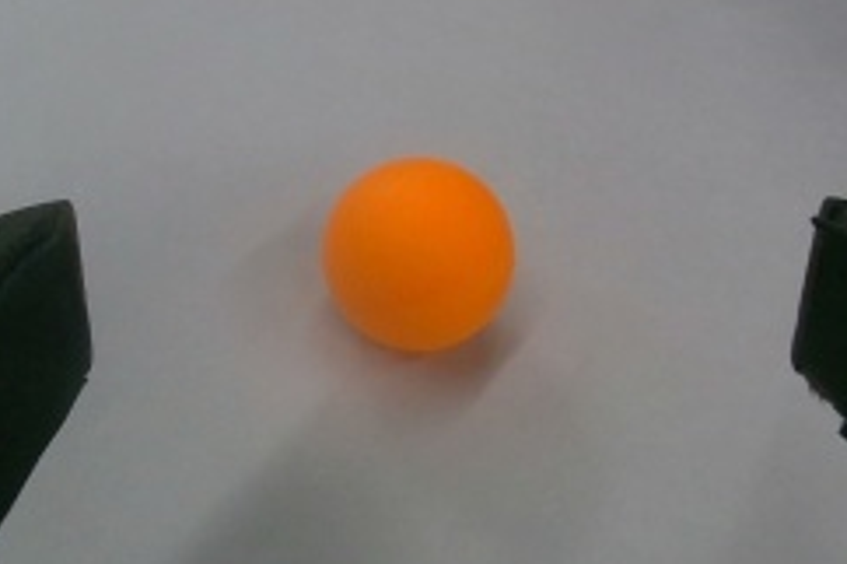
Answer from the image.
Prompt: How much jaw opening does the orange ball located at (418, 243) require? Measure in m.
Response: 0.037 meters

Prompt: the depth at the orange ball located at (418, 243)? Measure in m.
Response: 0.144 meters

